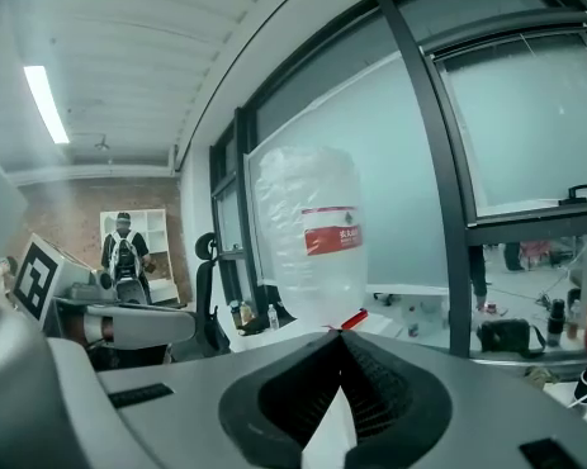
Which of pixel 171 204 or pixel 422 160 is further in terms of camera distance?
pixel 171 204

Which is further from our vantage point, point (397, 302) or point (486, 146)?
point (397, 302)

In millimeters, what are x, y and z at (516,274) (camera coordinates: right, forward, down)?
(938, 459, 175)

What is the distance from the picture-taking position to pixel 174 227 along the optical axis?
321.7 centimetres

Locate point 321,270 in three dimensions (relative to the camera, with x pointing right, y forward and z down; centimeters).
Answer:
(6.0, 41.4, 8.0)

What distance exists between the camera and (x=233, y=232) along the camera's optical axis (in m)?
2.300

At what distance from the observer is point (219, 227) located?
2.609m

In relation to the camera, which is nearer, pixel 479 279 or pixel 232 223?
pixel 479 279

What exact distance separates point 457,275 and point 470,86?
804 mm

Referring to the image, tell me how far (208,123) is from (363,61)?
6.411 ft

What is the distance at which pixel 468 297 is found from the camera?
49.6cm

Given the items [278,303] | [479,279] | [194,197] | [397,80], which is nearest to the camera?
[479,279]

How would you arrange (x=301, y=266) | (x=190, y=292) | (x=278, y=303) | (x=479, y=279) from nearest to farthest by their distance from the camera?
(x=301, y=266)
(x=479, y=279)
(x=278, y=303)
(x=190, y=292)

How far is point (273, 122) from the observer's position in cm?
166.7

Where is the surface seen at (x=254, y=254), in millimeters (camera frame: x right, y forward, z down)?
(-382, 1878, 188)

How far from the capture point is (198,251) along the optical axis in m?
1.177

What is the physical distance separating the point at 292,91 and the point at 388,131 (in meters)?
1.077

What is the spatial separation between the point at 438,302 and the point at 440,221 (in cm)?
49.5

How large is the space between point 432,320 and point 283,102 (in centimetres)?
202.1

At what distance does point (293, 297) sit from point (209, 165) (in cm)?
278.3

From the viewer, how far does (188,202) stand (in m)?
2.745

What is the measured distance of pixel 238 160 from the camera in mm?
1904

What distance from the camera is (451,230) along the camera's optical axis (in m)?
0.544
